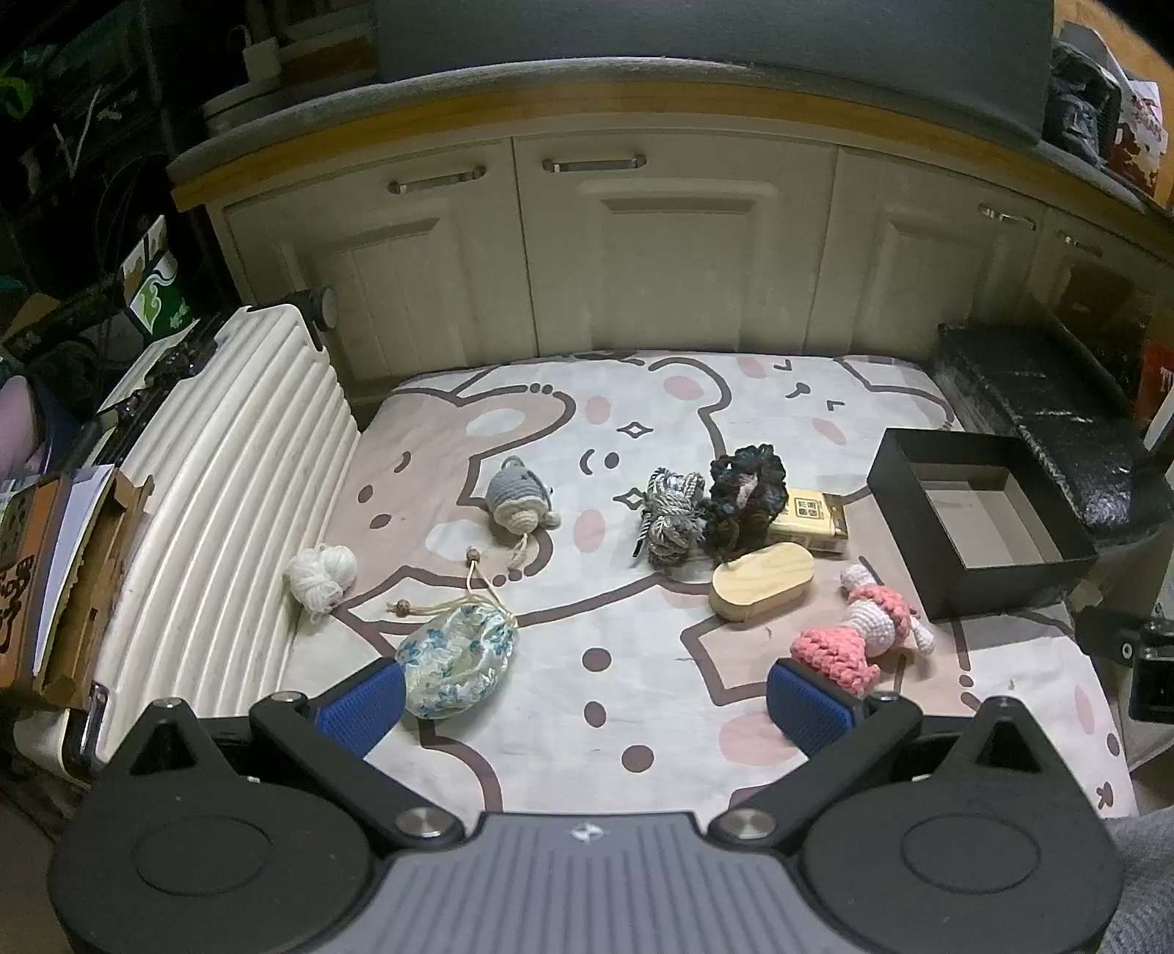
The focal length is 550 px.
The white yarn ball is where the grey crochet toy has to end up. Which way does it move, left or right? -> left
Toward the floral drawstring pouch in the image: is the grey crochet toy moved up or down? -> down
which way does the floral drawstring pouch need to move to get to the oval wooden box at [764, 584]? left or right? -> right
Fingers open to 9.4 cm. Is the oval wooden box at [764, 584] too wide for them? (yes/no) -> no
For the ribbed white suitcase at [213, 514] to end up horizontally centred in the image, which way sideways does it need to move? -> right
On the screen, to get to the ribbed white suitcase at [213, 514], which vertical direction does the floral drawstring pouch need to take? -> up
